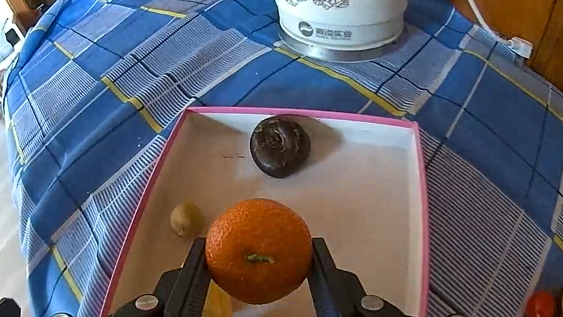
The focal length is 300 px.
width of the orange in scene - 1.5 in
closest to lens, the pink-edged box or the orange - the orange
